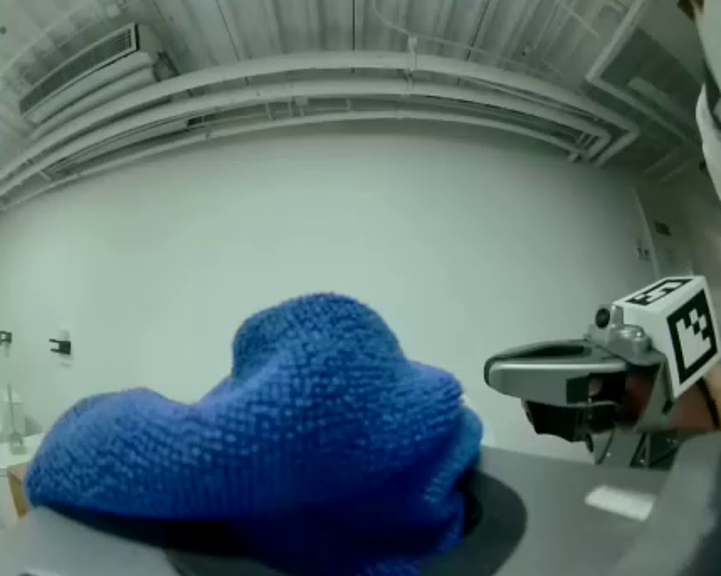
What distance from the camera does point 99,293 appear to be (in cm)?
123.0

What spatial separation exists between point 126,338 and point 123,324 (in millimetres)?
95

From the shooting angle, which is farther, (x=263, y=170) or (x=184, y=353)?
(x=263, y=170)

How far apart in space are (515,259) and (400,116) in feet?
3.596

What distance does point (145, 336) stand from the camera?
1190 millimetres

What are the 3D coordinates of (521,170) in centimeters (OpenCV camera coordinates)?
(111.6, -81.0, 154.3)

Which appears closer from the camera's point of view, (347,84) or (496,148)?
(347,84)

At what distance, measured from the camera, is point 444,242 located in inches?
54.57

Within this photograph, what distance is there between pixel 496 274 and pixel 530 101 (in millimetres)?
1188

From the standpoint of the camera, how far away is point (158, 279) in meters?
1.271

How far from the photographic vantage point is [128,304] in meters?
1.226

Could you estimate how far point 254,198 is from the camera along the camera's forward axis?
1.405m

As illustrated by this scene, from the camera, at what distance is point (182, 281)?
1.275 metres

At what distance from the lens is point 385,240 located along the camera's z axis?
1370 millimetres

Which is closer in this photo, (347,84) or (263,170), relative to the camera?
(347,84)

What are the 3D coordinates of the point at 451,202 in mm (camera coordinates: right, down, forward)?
(540, -507, 1447)

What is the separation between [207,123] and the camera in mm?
1472

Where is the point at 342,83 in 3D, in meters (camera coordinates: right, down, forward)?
(-0.076, -1.146, 1.205)

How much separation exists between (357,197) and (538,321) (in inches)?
49.78

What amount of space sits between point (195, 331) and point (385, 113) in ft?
5.604

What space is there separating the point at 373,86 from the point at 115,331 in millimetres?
2177
